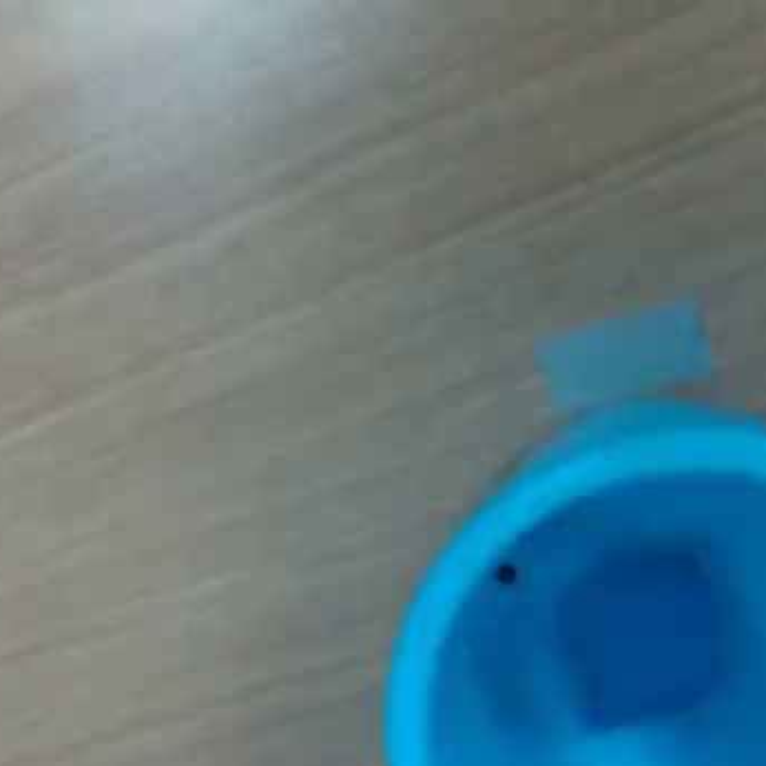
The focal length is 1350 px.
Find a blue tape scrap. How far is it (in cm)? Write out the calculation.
Position in the image: (618, 359)
Edges: (550, 379), (705, 333)
Size in the image = sqrt((705 - 550)^2 + (379 - 333)^2) = 162 px
Physical size: about 3.2 cm
Distance from the camera = focal length * physical size / size in the image = 1350 * 3.2 / 162 = 26.7 cm
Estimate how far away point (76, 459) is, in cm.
28.5
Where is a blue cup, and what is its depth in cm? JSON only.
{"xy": [702, 709], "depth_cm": 28.8}
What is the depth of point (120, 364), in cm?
27.9
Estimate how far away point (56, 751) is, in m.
0.305
